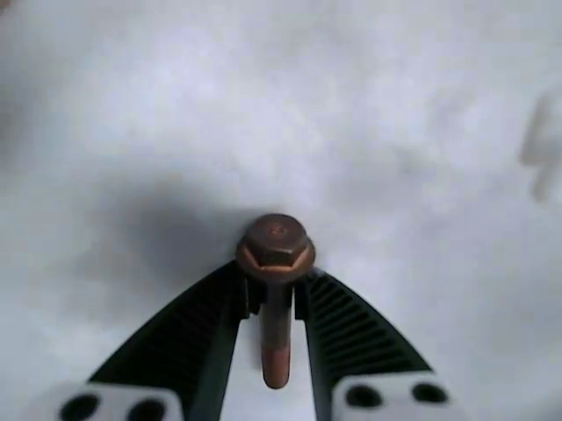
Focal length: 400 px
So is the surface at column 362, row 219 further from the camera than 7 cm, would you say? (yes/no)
yes
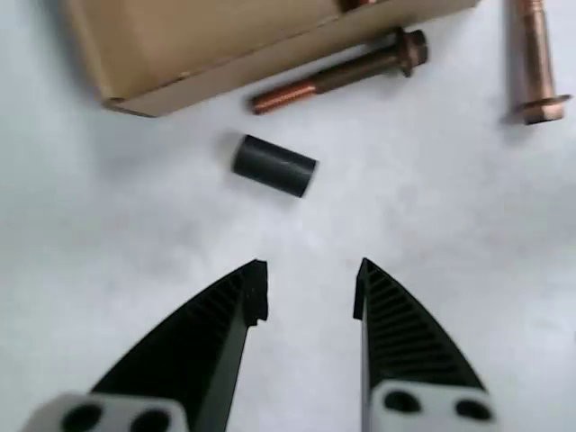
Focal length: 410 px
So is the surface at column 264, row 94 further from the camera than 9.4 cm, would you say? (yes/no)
yes
